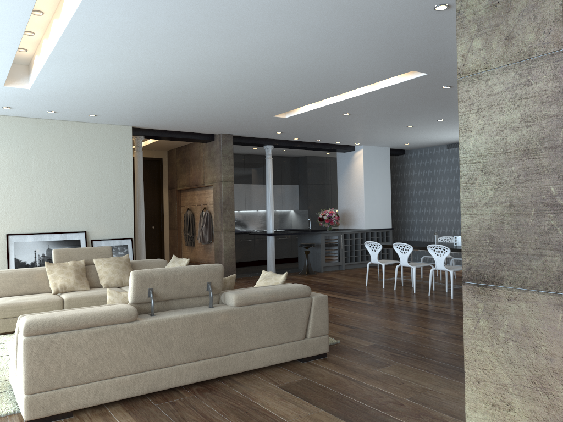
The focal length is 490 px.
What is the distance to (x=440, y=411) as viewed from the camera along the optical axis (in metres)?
3.29

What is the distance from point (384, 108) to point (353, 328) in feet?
12.2

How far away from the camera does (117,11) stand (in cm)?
387

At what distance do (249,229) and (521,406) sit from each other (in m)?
11.6

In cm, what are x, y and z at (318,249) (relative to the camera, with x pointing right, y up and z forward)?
(86, -88, 1126)

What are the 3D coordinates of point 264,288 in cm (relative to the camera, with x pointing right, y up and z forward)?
(-15, -69, 431)

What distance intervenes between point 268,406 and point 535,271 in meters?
2.11

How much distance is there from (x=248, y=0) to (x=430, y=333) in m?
3.90

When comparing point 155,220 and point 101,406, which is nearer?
point 101,406

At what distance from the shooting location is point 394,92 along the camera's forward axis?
6683 millimetres

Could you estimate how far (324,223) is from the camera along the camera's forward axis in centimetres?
1166

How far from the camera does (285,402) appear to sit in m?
3.51

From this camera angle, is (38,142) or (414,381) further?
(38,142)

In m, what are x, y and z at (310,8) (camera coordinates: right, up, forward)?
(0.24, 1.62, 3.90)

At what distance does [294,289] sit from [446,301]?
374 cm

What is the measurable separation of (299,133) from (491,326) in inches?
314

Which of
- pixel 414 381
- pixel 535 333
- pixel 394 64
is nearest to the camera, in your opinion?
pixel 535 333

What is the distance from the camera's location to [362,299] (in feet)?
24.8

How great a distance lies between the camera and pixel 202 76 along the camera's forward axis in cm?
572

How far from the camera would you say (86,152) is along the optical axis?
8.31 m

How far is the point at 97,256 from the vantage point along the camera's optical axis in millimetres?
6933

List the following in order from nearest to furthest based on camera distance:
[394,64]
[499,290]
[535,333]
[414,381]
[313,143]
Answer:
[535,333]
[499,290]
[414,381]
[394,64]
[313,143]

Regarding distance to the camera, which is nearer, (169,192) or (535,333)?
(535,333)
